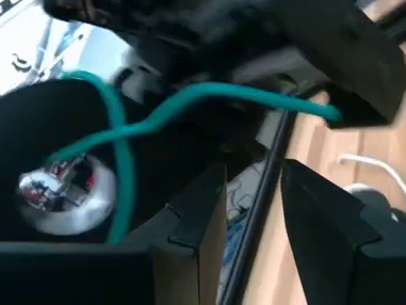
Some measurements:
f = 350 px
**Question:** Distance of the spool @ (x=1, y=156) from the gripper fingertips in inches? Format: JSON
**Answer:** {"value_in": 2.9}

